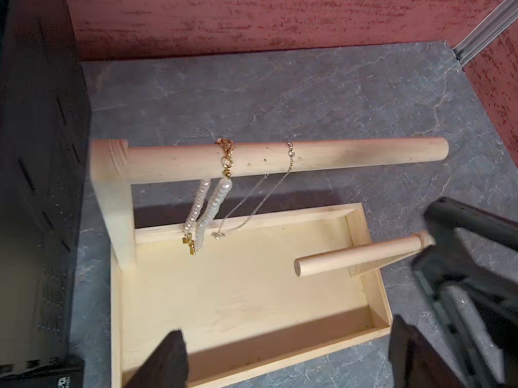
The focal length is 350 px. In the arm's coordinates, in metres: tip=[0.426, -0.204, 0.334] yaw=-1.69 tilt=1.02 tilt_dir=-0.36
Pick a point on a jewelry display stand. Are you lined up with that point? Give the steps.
Jewelry display stand: at (260, 318)
Spot straight below the gripper: (182, 353)
Error right in the picture ≈ 0.081 m
Error up in the picture ≈ 0.032 m
Picture right, in the arm's axes = (cos(yaw), sin(yaw)) = (cos(-1.69), sin(-1.69)) = (-0.119, -0.993)
Picture up, in the arm's axes = (-sin(yaw), cos(yaw)) = (0.993, -0.119)
Move = error right × picture right + error up × picture up = 0.081 × (-0.119, -0.993) + 0.032 × (0.993, -0.119) = (0.022, -0.084) m
Target = tip + move = (0.426, -0.204) + (0.022, -0.084) = (0.448, -0.288) m
Length of the move = √(0.022² + (-0.084)²) = 0.087 m
Lined up (within 0.02 m)? 0.087 ≥ 0.02, so no
